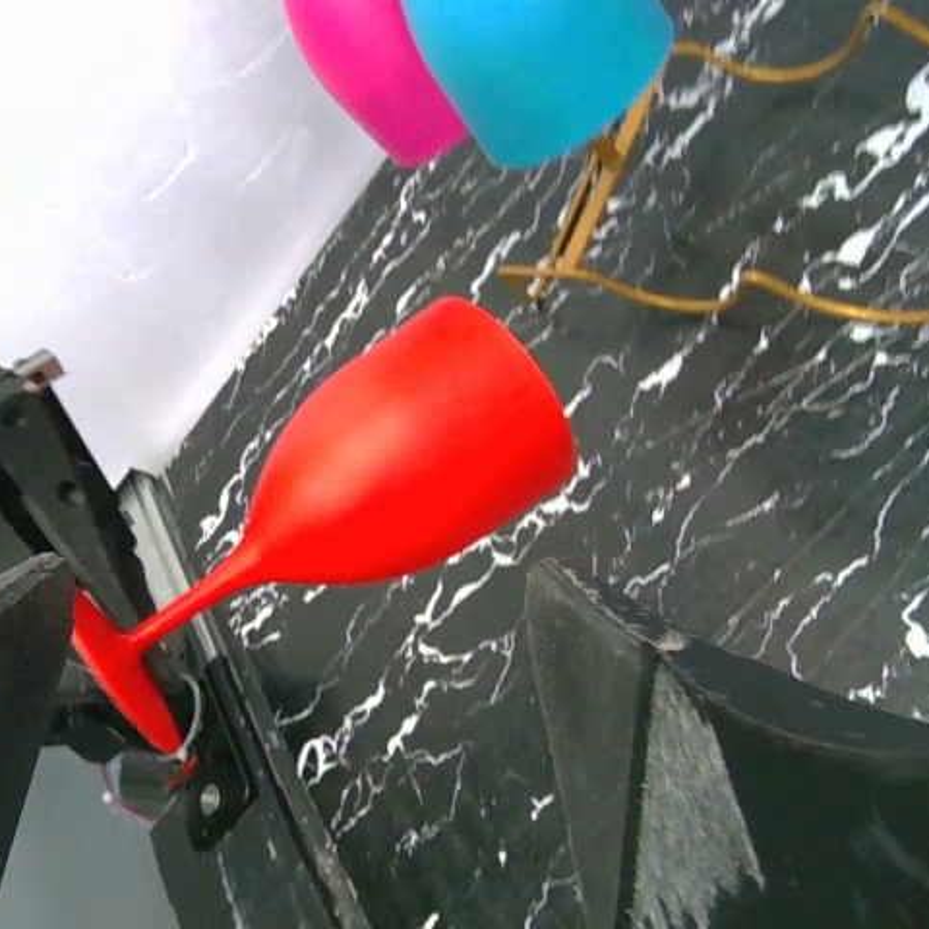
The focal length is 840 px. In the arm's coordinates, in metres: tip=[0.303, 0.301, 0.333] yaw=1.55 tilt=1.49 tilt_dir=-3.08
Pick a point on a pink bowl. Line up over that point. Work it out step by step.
Pink bowl: pixel (388, 68)
Spot straight below the gripper: (841, 816)
Error right in the picture ≈ -0.024 m
Error up in the picture ≈ 0.273 m
Picture right, in the arm's axes = (cos(yaw), sin(yaw)) = (cos(1.55), sin(1.55)) = (0.021, 1.000)
Picture up, in the arm's axes = (-sin(yaw), cos(yaw)) = (-1.000, 0.021)
Move = error right × picture right + error up × picture up = -0.024 × (0.021, 1.000) + 0.273 × (-1.000, 0.021) = (-0.274, -0.018) m
New position = tip + move = (0.303, 0.301) + (-0.274, -0.018) = (0.029, 0.283) m
Distance to move = √((-0.274)² + (-0.018)²) = 0.275 m
Already lined up (within 0.02 m)? 0.275 ≥ 0.02, so no
